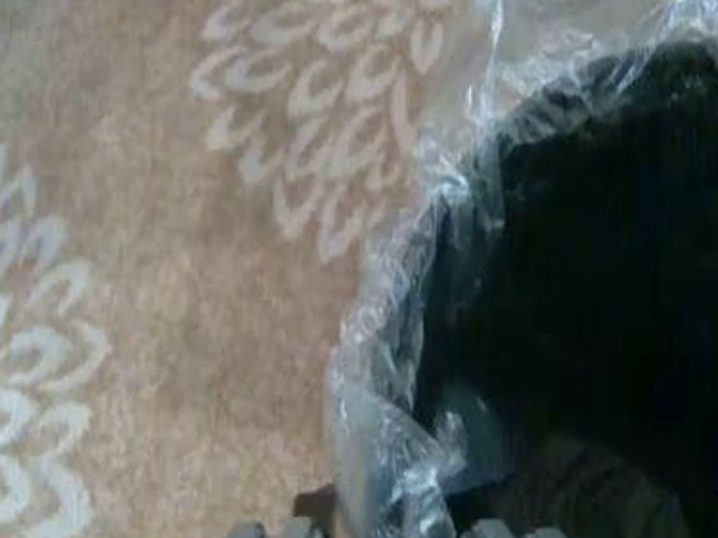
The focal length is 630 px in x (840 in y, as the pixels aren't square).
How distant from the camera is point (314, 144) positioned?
534 millimetres

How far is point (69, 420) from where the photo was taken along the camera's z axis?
0.463 m

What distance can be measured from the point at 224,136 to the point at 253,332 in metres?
0.145

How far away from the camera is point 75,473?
0.448 meters

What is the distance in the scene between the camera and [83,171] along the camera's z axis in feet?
1.790

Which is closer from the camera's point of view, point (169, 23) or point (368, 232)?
point (368, 232)

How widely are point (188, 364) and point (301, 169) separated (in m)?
0.153

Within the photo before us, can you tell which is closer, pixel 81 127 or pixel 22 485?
pixel 22 485

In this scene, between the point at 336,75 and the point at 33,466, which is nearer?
the point at 33,466

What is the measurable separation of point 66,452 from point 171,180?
186 millimetres

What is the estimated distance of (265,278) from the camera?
0.492 m

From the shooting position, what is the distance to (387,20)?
0.575 metres

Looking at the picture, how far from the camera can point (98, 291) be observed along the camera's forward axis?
501mm

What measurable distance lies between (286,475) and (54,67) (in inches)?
14.99

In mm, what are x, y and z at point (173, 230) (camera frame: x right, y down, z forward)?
(-154, -24, 515)

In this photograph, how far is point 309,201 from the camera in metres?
0.514

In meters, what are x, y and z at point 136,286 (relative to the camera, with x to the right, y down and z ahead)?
(-0.180, 0.011, 0.500)

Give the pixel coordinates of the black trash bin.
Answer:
(690, 324)
